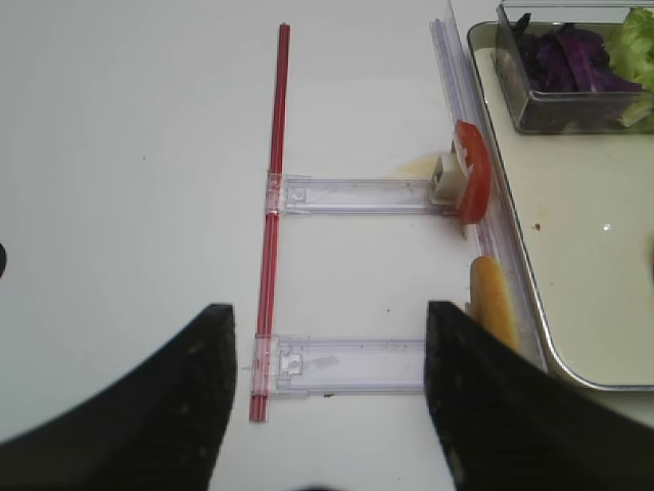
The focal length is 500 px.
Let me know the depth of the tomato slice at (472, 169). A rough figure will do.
0.35 m
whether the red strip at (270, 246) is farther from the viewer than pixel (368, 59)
no
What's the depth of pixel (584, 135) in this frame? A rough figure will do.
0.44 m
